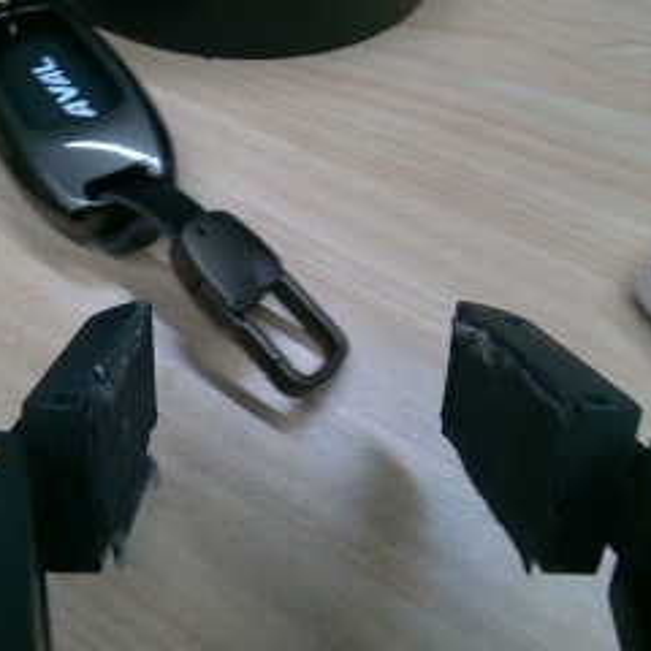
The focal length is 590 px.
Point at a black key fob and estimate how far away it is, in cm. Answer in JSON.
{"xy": [69, 115], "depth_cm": 14.5}
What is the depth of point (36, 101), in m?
0.15
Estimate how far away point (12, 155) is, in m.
0.14
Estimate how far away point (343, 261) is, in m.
0.14
